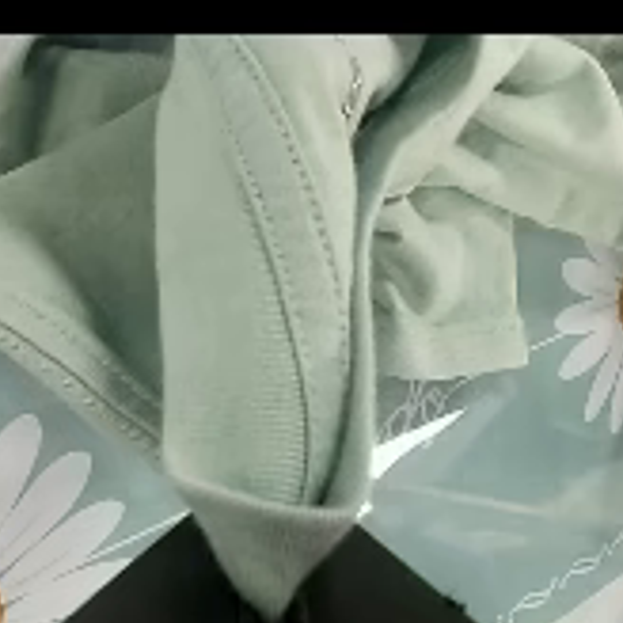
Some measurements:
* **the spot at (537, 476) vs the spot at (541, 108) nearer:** the spot at (541, 108)
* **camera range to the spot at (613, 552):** 427 millimetres
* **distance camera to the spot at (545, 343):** 373 millimetres
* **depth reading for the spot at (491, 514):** 370 millimetres
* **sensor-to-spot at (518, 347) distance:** 341 millimetres
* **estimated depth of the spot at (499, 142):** 302 millimetres
